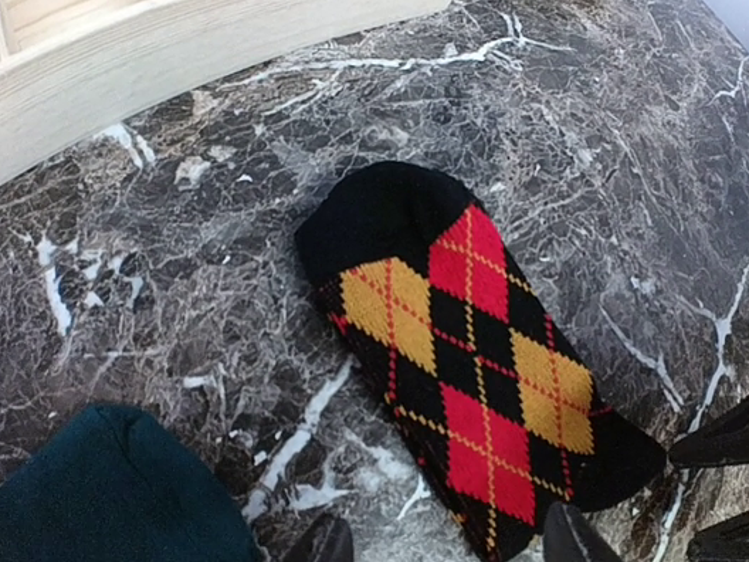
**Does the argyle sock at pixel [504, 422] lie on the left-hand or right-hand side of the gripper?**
Right

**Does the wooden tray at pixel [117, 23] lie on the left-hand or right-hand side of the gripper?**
Left

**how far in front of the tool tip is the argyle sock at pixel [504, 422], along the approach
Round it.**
7cm

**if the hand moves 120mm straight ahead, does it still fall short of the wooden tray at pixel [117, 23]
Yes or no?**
No

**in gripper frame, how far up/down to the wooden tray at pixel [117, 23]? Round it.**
Up: 11cm

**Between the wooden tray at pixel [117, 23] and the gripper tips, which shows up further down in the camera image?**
The gripper tips

